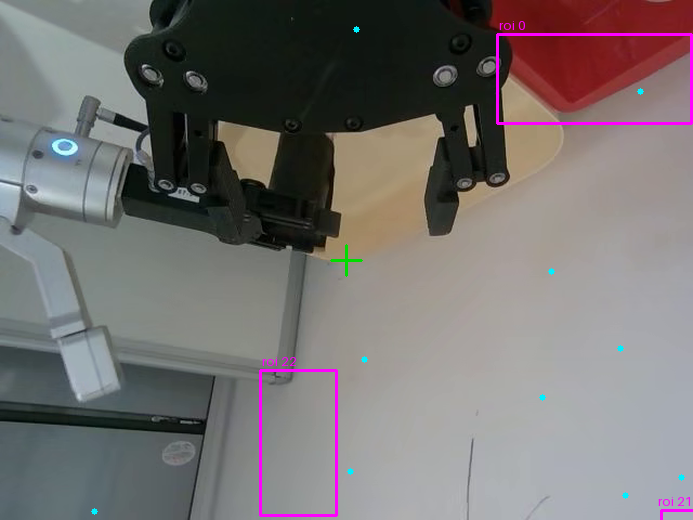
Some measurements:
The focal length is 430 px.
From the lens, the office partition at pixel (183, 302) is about 671 mm away.
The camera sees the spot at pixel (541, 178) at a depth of 440 mm.
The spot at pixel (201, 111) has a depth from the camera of 119 mm.
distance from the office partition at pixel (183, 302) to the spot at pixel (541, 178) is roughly 538 mm
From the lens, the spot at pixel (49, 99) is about 502 mm away.
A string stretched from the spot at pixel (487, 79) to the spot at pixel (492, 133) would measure 27 mm.
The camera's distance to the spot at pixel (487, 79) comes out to 116 mm.
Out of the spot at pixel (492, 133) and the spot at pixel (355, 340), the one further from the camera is the spot at pixel (355, 340).
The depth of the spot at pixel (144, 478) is 773 mm.
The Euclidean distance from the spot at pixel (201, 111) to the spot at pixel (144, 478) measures 857 mm.
